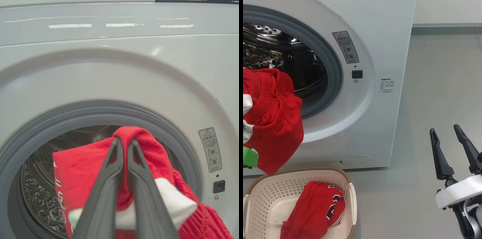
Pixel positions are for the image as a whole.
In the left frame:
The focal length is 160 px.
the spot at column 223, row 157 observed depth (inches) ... 10.4
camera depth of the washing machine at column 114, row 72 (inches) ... 8.5
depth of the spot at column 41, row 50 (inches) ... 7.8
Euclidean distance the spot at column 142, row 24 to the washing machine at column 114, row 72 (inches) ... 2.6
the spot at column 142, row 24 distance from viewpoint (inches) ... 7.9
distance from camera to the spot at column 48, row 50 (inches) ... 7.9
